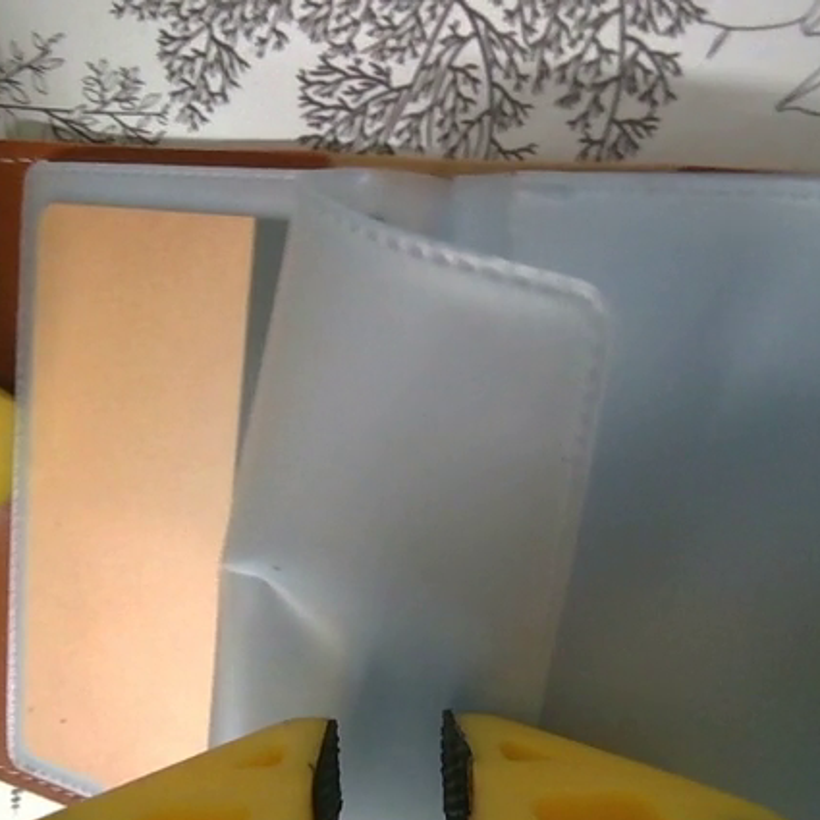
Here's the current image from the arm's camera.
Question: How far should the hand move laterally to line up with the tan card near <136, 483> in centimetres?
Answer: Left 3.5 centimetres.

Question: Along the approach vector, what's the offset from the TCP to the tan card near <136, 483> in centimetres?
Answer: Roughly 2.5 centimetres.

Question: In the robot's wrist image, does the tool tip move up or down to aim at the tan card near <136, 483>?
Answer: Up.

